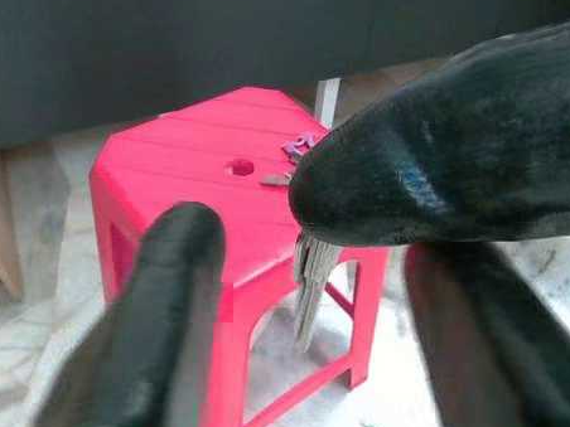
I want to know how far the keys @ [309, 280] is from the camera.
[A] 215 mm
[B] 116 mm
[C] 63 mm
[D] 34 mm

B

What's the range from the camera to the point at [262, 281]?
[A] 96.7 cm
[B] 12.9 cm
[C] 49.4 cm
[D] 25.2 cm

C

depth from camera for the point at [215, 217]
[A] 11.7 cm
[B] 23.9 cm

A

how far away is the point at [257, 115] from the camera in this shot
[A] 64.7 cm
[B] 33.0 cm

A

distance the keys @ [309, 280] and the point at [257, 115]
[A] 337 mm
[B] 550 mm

B

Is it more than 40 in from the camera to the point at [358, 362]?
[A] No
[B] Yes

A

